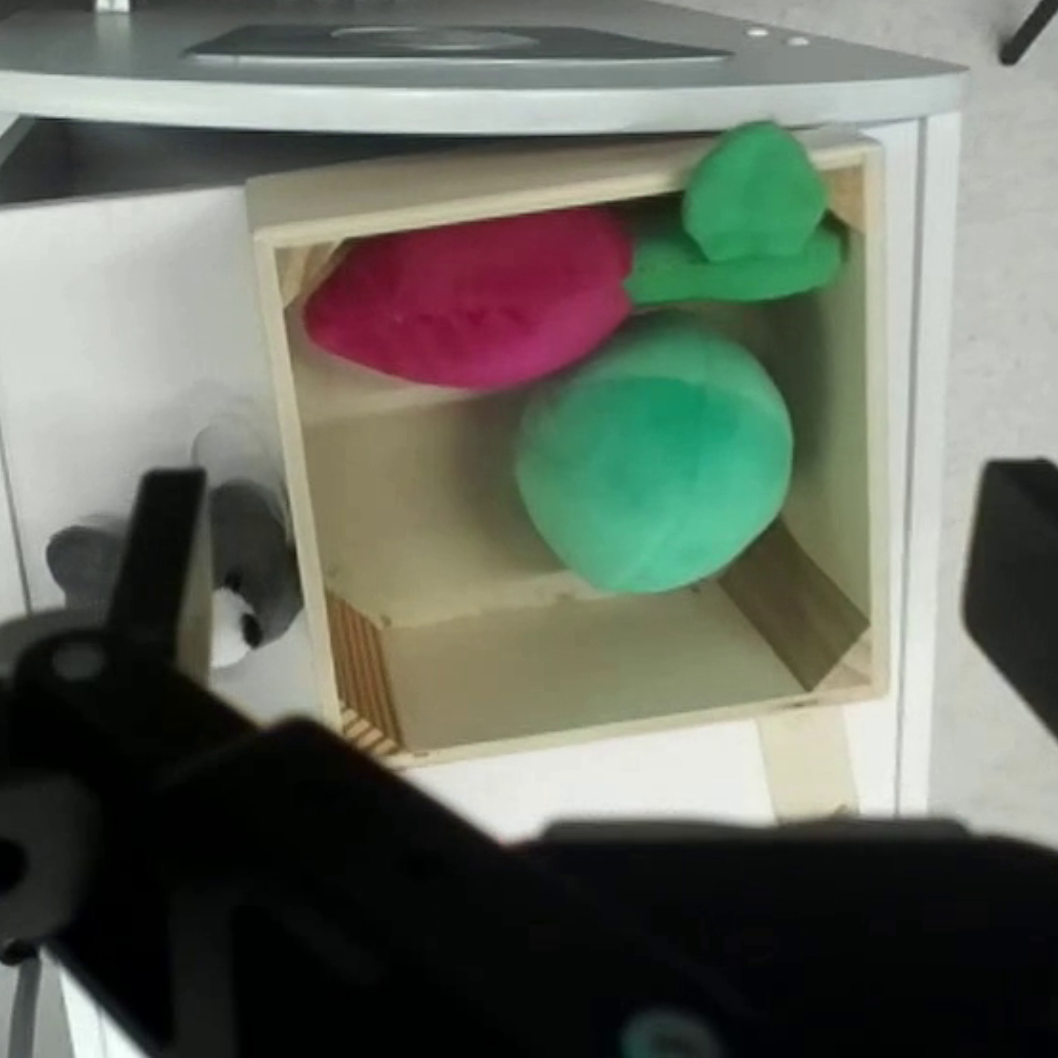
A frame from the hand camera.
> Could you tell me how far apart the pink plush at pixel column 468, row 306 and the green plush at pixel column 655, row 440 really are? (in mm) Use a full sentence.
Measured in 3D, the distance from the pink plush at pixel column 468, row 306 to the green plush at pixel column 655, row 440 is 51 mm.
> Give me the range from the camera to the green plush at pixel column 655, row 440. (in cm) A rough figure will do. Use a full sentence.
The camera sees the green plush at pixel column 655, row 440 at a depth of 31 cm.
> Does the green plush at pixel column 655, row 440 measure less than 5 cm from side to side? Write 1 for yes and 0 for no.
0
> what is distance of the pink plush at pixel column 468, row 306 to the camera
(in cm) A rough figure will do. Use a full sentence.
In camera coordinates, the pink plush at pixel column 468, row 306 has a depth of 30 cm.
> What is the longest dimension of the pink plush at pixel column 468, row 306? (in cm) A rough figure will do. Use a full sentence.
The span of the pink plush at pixel column 468, row 306 along its longest direction is 7 cm.
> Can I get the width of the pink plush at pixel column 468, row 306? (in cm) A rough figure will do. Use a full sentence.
A grasp on the pink plush at pixel column 468, row 306 requires a jaw opening of about 4 cm.
